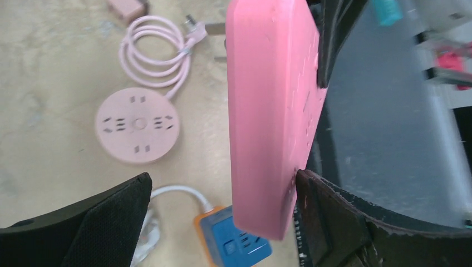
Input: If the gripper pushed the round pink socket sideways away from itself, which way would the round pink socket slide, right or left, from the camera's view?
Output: left
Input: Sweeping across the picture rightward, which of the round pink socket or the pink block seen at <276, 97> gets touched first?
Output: the round pink socket
